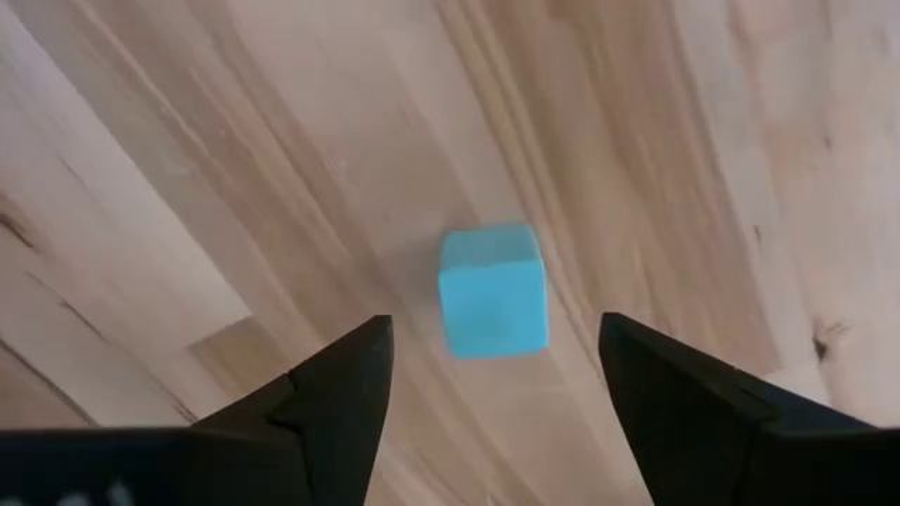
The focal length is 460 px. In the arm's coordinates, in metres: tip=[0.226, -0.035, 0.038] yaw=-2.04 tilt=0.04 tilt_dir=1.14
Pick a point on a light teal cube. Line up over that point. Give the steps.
Light teal cube: at (491, 293)
Going straight down, the gripper lands at: (500, 295)
Error right in the picture: about -0.003 m
Error up in the picture: about 0.001 m
Picture right, in the arm's axes = (cos(yaw), sin(yaw)) = (cos(-2.04), sin(-2.04)) = (-0.452, -0.892)
Picture up, in the arm's axes = (-sin(yaw), cos(yaw)) = (0.892, -0.452)
Move = error right * picture right + error up * picture up = -0.003 * (-0.452, -0.892) + 0.001 * (0.892, -0.452) = (0.002, 0.002) m
Goal = tip + move = (0.226, -0.035) + (0.002, 0.002) = (0.228, -0.033) m
Distance to move = sqrt(0.002^2 + 0.002^2) = 0.003 m
Lined up already (within 0.02 m)? 0.003 < 0.02, so yes
